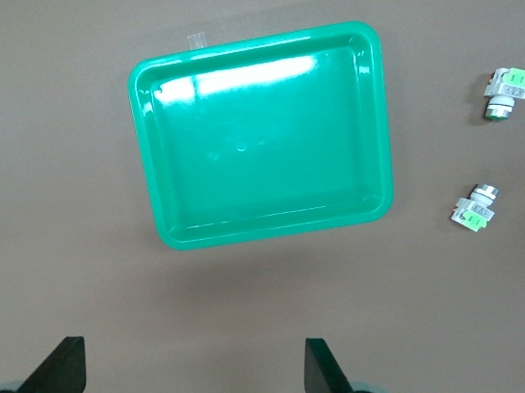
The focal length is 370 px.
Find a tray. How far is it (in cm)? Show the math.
Pixel: (262, 133)
Edges: (142, 159), (387, 117)
Size in the image = sqrt((387 - 142)^2 + (159 - 117)^2) = 249 px
True size ≈ 33.1 cm
Distance = focal length * true size / size in the image = 370 * 33.1 / 249 = 49.2 cm
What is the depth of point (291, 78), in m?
0.511
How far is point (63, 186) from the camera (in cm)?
55.7
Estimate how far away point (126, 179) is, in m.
0.552
